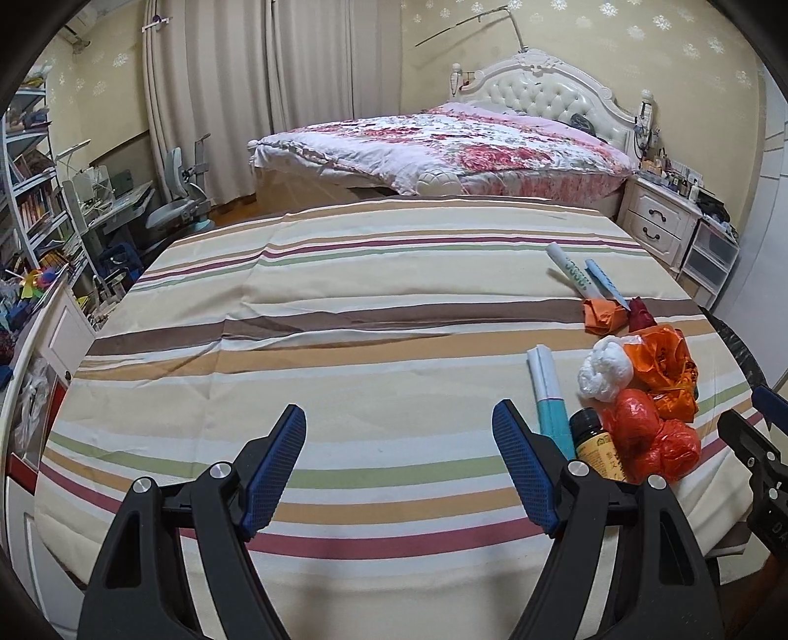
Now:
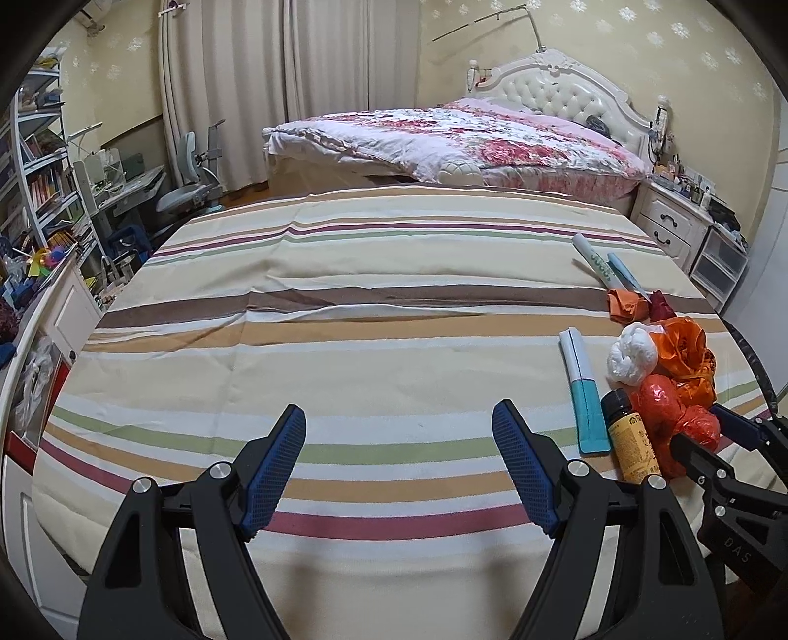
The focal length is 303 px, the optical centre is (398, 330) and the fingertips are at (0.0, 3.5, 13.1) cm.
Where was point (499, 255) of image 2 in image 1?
[470, 269]
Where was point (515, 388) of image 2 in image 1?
[478, 411]
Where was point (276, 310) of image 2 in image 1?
[249, 338]
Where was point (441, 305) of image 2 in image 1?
[407, 327]
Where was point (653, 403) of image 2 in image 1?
[630, 417]
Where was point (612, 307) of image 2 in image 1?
[587, 318]
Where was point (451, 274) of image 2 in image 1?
[419, 293]
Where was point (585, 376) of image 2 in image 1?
[552, 395]
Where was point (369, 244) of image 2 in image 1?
[340, 266]
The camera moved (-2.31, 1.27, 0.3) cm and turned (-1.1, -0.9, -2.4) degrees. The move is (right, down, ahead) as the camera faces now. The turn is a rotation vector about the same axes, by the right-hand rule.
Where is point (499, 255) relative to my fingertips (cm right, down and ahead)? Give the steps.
In image 1: (470, 269)
Lens distortion: too large to triangulate
Depth: about 28.6 cm
Right of the camera: about 10.2 cm
Down from the camera: about -7.6 cm
Offset = (right, down, depth) - fingertips = (10.2, -7.6, 28.6) - (0.0, 3.5, 13.1) = (10.2, -11.1, 15.5) cm
Between the fingers? no
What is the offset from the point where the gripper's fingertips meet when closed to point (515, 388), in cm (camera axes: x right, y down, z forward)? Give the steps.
In image 1: (478, 411)
Lens distortion: too large to triangulate
Depth: about 17.9 cm
Right of the camera: about 7.4 cm
Down from the camera: about 3.6 cm
Offset = (right, down, depth) - fingertips = (7.4, 3.6, 17.9) - (0.0, 3.5, 13.1) = (7.4, 0.1, 4.8) cm
Between the fingers? no
